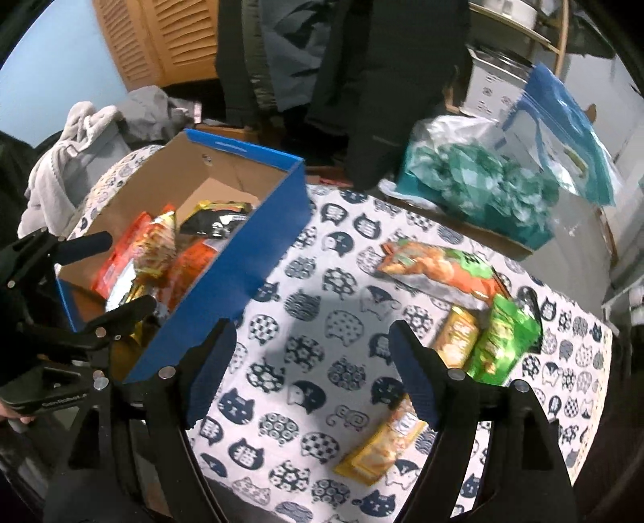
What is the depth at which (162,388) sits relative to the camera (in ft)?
0.202

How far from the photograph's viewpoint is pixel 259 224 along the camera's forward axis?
0.229 m

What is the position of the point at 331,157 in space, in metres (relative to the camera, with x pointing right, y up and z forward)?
(0.062, 0.336, 0.761)

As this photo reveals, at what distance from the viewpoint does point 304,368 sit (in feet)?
0.792

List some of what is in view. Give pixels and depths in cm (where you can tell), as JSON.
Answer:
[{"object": "blue plastic bag", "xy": [564, 129]}, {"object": "green pack", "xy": [503, 342], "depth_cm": 18.0}, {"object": "long yellow pack", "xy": [407, 406]}, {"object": "blue cardboard box", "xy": [242, 250], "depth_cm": 22.4}, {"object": "orange-green bag", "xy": [439, 266], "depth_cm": 22.7}]

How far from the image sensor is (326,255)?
296 mm

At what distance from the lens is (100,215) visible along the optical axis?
249 millimetres

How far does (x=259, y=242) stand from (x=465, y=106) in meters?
0.601

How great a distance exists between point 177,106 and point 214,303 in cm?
92.5

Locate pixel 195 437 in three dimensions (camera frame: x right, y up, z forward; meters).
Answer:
(-0.132, -0.199, 0.204)

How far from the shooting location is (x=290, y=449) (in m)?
0.202

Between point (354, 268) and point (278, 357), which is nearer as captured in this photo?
point (278, 357)

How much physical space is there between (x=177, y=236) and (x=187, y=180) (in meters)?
0.157

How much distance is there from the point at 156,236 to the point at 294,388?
22.7cm

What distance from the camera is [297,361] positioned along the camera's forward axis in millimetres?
243

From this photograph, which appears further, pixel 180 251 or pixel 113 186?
pixel 113 186

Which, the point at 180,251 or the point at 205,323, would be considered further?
the point at 180,251

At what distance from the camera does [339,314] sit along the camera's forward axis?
0.883ft
